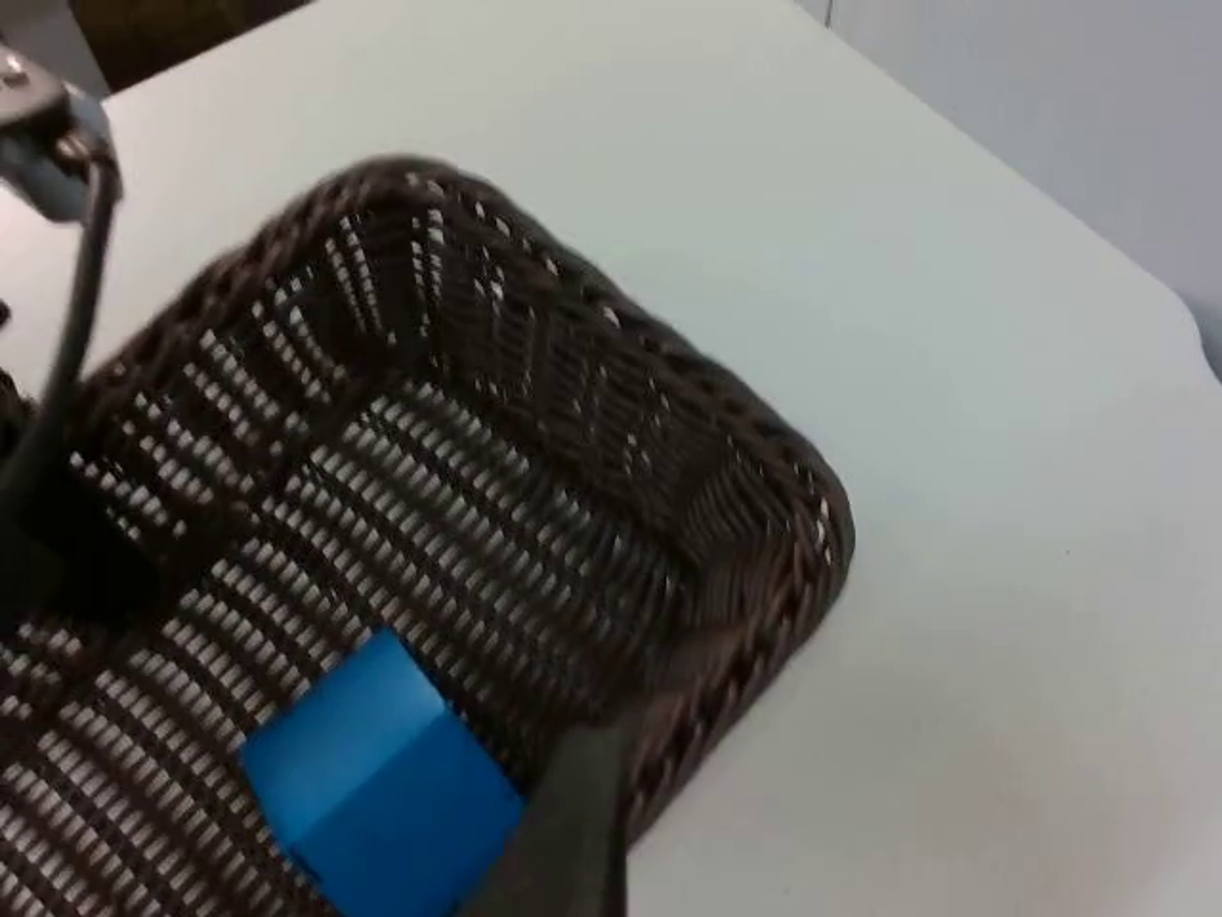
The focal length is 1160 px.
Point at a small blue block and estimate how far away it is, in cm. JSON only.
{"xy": [384, 797], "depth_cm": 31.1}
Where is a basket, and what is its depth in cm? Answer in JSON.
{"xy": [401, 419], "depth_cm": 50.5}
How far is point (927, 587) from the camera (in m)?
0.511
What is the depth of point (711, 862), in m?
0.452
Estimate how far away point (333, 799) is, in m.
0.307
